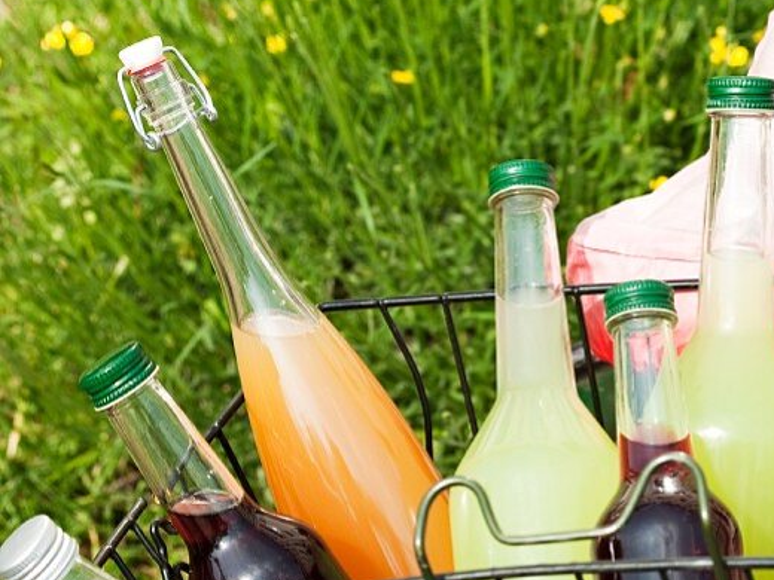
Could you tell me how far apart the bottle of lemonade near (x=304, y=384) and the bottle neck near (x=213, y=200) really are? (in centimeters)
Approximately 9.6cm.
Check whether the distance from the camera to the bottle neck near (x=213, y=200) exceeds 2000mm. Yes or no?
No
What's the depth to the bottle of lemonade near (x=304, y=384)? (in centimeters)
About 118.6cm from the camera.
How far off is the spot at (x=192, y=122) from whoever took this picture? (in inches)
I'd say 43.6in.
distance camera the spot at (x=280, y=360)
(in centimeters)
That's 118.7cm.
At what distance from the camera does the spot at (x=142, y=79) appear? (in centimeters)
Depth: 108.8cm.
